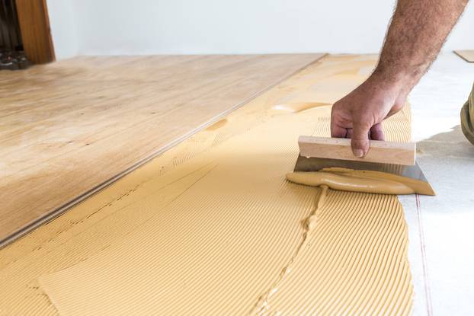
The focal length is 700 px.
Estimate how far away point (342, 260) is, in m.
0.946
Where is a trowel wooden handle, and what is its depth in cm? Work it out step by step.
Position in the image: (345, 150)
Edges: (298, 144), (414, 154)
Span in the image = sqrt((414 - 298)^2 + (154 - 144)^2) = 116 px
Actual span ≈ 18.5 cm
Depth = focal length * actual span / span in the image = 700 * 18.5 / 116 = 111.6 cm
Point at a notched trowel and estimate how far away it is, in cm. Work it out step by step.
Position in the image: (371, 162)
Edges: (299, 151), (421, 171)
Span in the image = sqrt((421 - 299)^2 + (171 - 151)^2) = 124 px
Actual span ≈ 19.9 cm
Depth = focal length * actual span / span in the image = 700 * 19.9 / 124 = 112.3 cm
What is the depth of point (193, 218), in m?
1.083
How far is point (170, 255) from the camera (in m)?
0.983
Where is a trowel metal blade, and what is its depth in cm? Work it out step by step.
Position in the image: (360, 166)
Edges: (297, 161), (422, 172)
Span in the image = sqrt((422 - 297)^2 + (172 - 161)^2) = 125 px
Actual span ≈ 21.0 cm
Depth = focal length * actual span / span in the image = 700 * 21.0 / 125 = 117.6 cm
